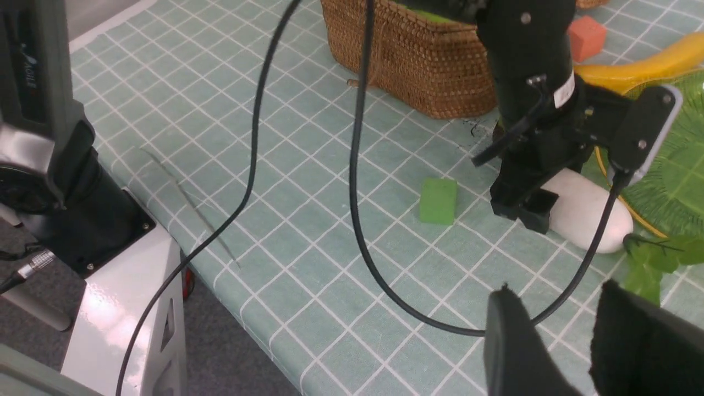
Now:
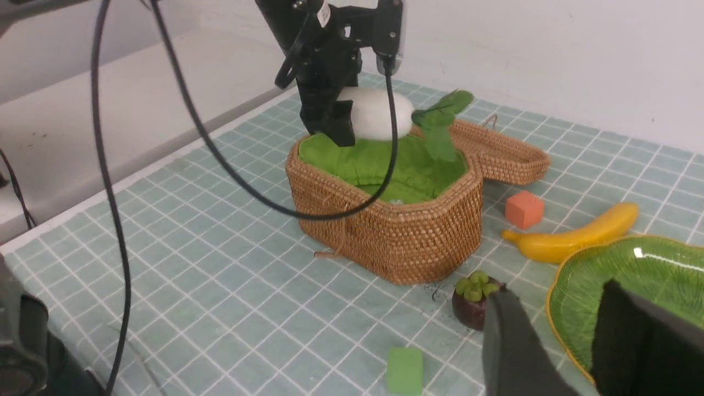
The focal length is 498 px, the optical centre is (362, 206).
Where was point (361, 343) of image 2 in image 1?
[394, 175]
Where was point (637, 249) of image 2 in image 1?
[702, 85]
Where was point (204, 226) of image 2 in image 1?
[230, 51]
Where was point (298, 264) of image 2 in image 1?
[330, 94]
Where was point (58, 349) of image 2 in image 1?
[93, 168]
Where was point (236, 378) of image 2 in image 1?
[270, 202]
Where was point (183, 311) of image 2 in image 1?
[214, 136]
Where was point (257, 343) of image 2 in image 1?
[289, 170]
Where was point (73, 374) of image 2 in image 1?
[111, 191]
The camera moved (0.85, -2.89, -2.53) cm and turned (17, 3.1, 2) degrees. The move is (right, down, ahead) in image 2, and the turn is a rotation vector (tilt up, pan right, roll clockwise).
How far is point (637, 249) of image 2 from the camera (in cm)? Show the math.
Same point in image 1: (702, 85)
Lens distortion: small
With the camera's turn undone = (702, 85) rotated by (-17, -3.1, -2) degrees = (653, 226)
Disparity in y = 226 − 249 = -23 px
Pixels from centre = 226 − 206 = 20 px
Depth = (focal length × move down − pixels from centre × move ahead) / disparity = (498 × (-2.89) − 20 × (-2.53)) / (-23) = (-1439.22 − (-50.6)) / (-23) = -1388.62 / (-23) = 60.4 cm
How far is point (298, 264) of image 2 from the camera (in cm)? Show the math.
Same point in image 1: (330, 94)
Lens distortion: small
With the camera's turn undone = (330, 94) rotated by (-17, -3.1, -2) degrees = (302, 245)
Disparity in y = 245 − 264 = -19 px
Pixels from centre = 245 − 206 = 39 px
Depth = (focal length × move down − pixels from centre × move ahead) / disparity = (498 × (-2.89) − 39 × (-2.53)) / (-19) = (-1439.22 − (-98.67)) / (-19) = -1340.55 / (-19) = 70.6 cm
